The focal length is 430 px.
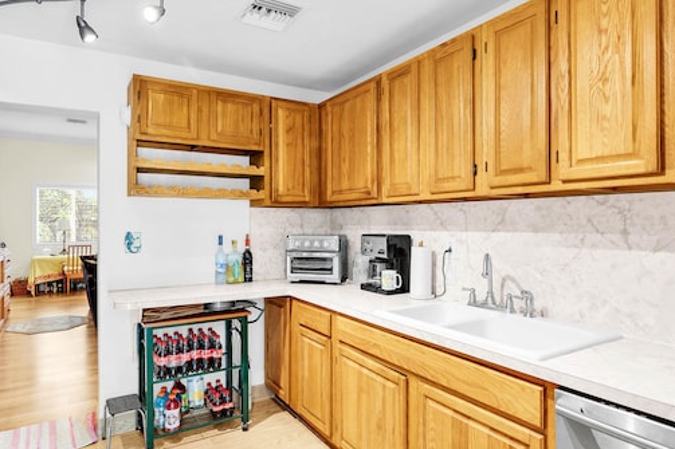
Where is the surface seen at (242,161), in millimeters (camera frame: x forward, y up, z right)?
(3300, 487, -738)

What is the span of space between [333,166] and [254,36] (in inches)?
40.7

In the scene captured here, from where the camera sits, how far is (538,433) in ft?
4.79

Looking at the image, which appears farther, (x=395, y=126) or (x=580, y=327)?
(x=395, y=126)

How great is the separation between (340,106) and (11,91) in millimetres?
2060

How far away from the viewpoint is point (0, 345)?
14.5 feet

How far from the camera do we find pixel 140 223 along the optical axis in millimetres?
2887

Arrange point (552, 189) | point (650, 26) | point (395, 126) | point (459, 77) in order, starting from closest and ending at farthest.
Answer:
point (650, 26), point (552, 189), point (459, 77), point (395, 126)

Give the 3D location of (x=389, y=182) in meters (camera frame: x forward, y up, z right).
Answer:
(2.65, 0.25, 0.31)

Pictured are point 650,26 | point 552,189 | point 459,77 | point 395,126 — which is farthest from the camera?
point 395,126

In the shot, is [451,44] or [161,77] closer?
[451,44]

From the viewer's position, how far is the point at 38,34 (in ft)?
8.01

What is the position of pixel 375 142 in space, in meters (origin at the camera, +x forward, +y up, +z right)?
(2.79, 0.52, 0.23)

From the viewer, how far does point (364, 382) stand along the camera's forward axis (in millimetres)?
2268

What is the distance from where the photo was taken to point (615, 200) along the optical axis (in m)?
1.88

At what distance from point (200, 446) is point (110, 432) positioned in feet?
1.77

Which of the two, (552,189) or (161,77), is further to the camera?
(161,77)

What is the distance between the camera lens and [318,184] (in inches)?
131

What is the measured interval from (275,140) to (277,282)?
107cm

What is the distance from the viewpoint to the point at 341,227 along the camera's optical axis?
3.62 metres

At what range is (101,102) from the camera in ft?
8.93

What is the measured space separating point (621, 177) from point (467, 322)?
90 centimetres

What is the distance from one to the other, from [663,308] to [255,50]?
2524mm
